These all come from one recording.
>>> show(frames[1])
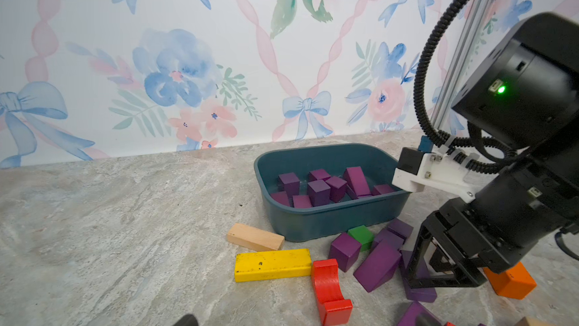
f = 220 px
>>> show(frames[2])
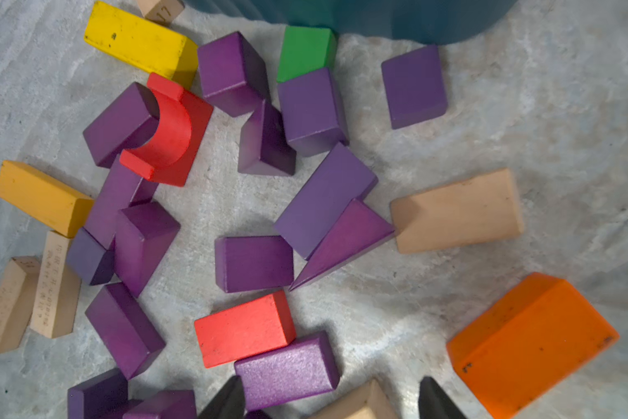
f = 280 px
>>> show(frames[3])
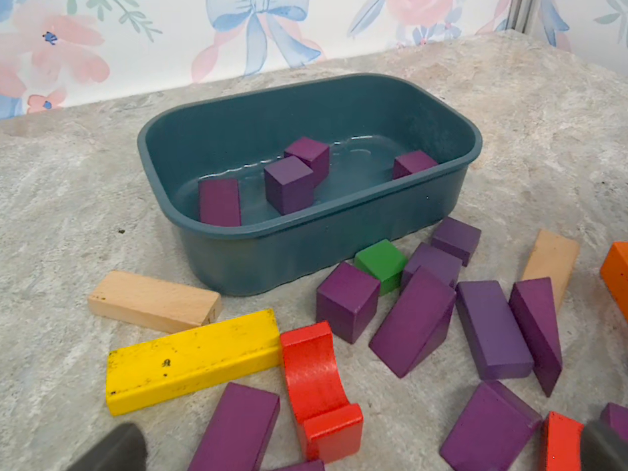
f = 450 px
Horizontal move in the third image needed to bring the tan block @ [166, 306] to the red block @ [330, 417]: right.
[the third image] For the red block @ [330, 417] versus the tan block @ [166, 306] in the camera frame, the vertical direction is down.
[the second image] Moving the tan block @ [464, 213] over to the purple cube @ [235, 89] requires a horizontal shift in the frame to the left.
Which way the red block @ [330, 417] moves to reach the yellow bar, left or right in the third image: left.
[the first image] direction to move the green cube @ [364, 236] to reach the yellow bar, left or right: left
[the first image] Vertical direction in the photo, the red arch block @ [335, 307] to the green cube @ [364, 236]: up.
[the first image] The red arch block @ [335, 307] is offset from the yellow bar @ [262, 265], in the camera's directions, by 8.0 cm right, 2.4 cm down and 4.5 cm back.
